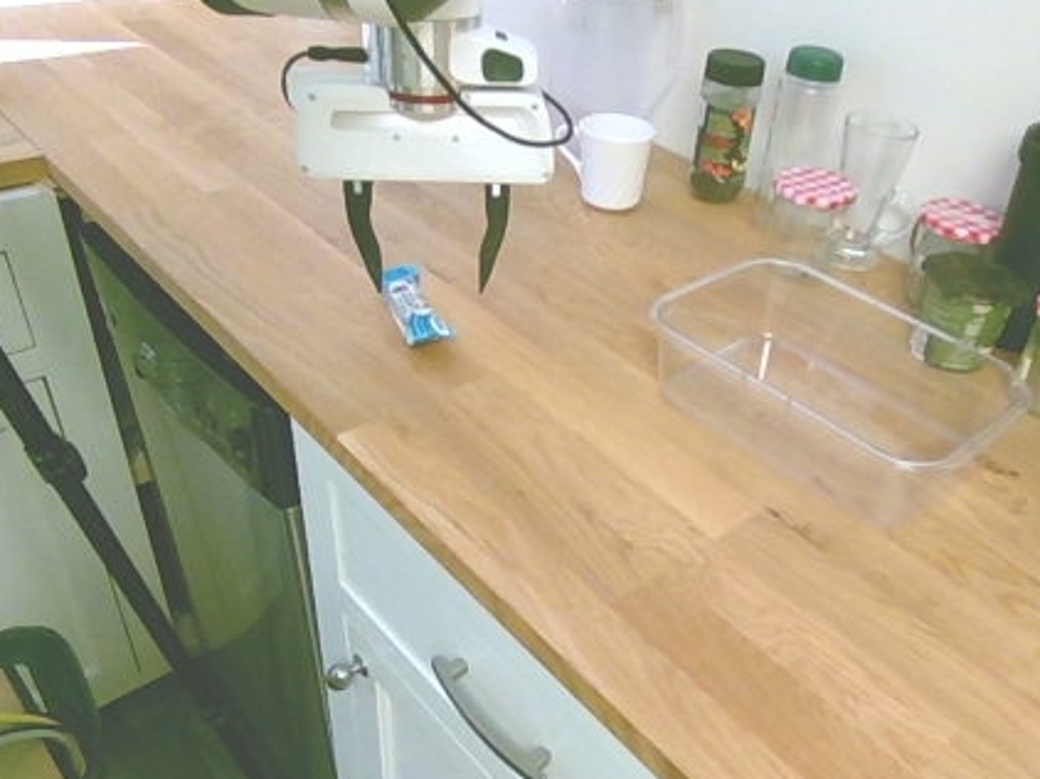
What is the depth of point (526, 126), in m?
0.742
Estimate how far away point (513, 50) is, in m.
0.710
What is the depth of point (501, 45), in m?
0.708
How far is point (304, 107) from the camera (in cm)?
71.9
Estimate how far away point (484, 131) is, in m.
0.742
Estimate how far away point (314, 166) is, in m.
0.743
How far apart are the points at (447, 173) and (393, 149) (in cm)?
4.4
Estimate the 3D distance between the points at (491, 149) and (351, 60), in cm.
11.9
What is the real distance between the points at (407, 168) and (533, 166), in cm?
9.8
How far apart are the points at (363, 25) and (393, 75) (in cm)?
4.1
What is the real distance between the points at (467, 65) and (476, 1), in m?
0.047
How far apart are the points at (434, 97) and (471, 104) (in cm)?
2.8
